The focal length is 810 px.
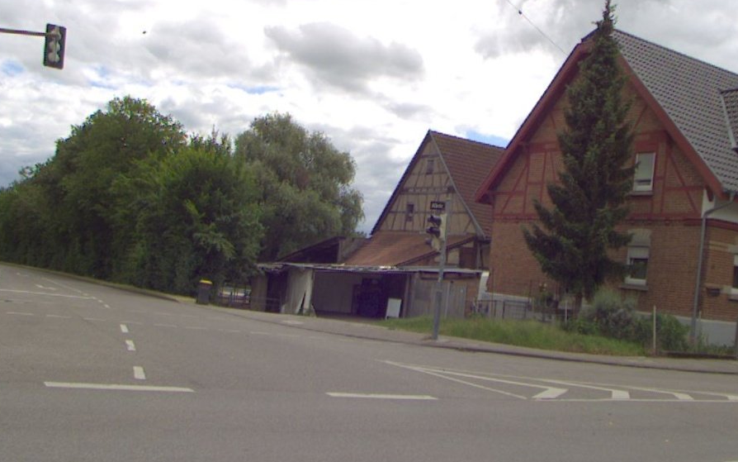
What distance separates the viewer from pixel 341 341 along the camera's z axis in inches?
754

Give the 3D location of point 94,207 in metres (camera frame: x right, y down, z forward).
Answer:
(-20.12, -1.64, 59.67)

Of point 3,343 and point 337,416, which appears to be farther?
point 3,343

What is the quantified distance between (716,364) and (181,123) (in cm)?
4705

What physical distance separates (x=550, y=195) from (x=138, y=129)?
42.4m

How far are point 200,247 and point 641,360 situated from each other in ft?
71.8

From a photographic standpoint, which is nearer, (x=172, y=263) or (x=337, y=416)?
(x=337, y=416)

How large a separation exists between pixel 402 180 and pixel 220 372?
137ft

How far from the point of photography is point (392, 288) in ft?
139

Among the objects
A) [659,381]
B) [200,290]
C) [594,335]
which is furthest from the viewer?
[200,290]

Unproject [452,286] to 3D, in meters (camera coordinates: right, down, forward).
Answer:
(4.20, 2.67, 40.78)

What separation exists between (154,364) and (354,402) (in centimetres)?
299

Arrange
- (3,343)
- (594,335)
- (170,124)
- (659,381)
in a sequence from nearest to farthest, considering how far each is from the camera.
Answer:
1. (3,343)
2. (659,381)
3. (594,335)
4. (170,124)

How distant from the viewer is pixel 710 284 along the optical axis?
25.0 m

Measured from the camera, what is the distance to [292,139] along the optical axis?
79.9 metres

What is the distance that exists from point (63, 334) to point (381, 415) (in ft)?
23.1

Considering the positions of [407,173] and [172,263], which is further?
[407,173]

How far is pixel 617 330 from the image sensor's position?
22.0 m

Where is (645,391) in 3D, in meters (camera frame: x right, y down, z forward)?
(4.71, 2.64, 13.86)

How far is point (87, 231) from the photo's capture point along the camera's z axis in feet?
228

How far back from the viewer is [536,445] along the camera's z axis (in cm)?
792

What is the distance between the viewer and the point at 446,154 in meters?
49.3

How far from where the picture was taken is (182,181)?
37.0m
